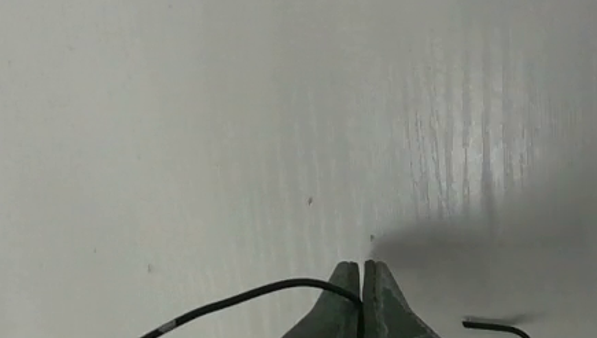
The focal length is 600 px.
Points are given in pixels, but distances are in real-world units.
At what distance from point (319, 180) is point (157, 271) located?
7.4cm

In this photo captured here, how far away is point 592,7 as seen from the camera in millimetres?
117

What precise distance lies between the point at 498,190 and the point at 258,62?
74 mm

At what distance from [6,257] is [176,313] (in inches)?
3.60

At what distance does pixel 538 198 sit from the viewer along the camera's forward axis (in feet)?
0.421

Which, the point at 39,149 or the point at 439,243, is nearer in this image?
the point at 439,243

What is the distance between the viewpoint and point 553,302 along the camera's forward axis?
130 millimetres

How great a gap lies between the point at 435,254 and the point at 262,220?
5.3 cm

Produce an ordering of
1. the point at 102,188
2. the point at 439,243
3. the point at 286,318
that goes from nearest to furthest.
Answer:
the point at 439,243, the point at 286,318, the point at 102,188

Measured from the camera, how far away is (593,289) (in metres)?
0.124

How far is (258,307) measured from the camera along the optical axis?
0.589 ft

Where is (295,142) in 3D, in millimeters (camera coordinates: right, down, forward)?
(0, -7, 163)

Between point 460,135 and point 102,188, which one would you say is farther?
point 102,188

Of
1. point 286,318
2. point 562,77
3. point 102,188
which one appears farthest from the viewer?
point 102,188

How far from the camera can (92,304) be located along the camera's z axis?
0.224 meters

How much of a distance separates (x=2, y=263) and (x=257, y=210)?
13.5 centimetres

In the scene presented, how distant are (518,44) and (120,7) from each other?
0.403ft

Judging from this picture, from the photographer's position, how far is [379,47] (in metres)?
0.145

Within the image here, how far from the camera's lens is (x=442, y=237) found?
14.3cm

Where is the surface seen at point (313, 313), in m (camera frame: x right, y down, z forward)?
(0.003, 0.026, 0.106)

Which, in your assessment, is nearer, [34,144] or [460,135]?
[460,135]

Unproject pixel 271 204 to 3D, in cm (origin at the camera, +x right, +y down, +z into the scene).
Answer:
(-0.7, 1.0, 17.1)

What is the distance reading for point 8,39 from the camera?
225 millimetres
